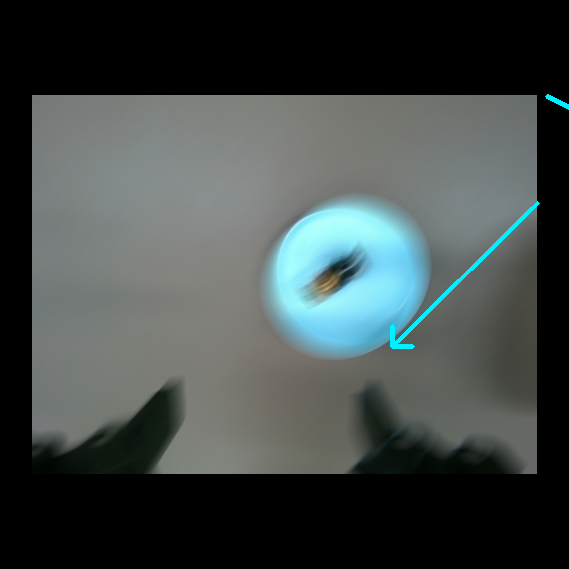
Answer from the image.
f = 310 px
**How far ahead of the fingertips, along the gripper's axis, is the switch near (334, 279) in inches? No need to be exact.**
8 inches

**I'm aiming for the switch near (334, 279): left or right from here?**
right

